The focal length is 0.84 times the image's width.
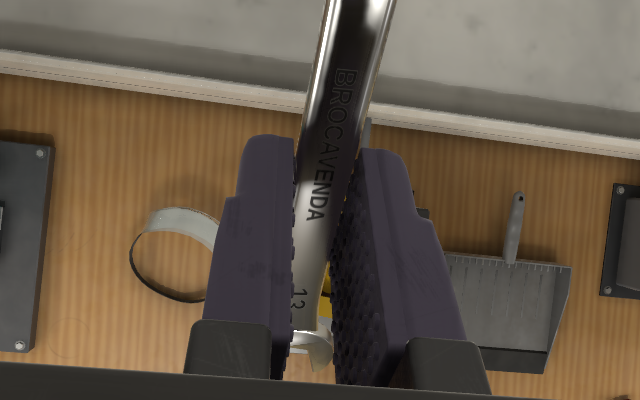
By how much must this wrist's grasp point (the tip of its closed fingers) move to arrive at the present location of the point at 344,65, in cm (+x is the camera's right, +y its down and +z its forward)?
(0.6, -2.6, -2.9)

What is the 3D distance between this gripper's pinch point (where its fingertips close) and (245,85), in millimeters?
152

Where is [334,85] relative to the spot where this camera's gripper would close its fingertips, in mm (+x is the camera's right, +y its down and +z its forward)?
(4, -23, -26)

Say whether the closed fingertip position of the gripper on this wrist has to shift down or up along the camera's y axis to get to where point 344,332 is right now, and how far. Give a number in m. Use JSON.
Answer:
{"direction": "down", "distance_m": 0.027}

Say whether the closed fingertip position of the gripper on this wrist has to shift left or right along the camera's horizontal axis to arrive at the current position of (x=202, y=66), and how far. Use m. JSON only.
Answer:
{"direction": "left", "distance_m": 0.059}

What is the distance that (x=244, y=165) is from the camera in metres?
0.11

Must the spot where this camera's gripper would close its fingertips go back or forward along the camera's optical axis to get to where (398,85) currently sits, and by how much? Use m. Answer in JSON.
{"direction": "forward", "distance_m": 0.161}

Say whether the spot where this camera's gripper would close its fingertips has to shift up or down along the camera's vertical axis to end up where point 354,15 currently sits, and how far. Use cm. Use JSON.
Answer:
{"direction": "up", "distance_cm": 3.4}

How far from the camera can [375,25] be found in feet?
0.32

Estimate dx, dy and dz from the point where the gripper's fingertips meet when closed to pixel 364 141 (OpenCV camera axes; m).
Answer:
(0.073, -0.095, 0.731)

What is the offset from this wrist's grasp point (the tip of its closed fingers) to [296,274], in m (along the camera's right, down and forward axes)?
(-0.005, 0.019, 0.012)

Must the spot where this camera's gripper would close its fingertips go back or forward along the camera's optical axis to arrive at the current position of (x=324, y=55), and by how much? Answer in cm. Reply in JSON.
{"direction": "back", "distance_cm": 3.1}

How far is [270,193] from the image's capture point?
101 millimetres

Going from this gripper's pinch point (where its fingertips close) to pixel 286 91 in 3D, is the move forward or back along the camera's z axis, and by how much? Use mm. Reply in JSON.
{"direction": "forward", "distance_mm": 139}

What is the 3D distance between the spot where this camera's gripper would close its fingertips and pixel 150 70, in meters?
0.17

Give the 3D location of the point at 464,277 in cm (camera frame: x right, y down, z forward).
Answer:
(26.9, 14.4, 100.1)

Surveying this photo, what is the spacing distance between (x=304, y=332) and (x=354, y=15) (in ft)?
0.32

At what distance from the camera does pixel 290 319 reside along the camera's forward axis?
8.6 centimetres
